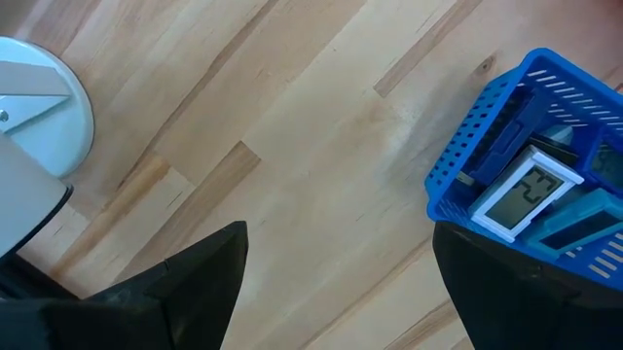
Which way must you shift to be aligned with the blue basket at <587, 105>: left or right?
Right.
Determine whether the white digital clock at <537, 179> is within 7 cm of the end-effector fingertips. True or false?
False.
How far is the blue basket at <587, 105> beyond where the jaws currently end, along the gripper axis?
101 mm.
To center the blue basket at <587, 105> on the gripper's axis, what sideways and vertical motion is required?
Right by 159 mm, up by 32 mm.
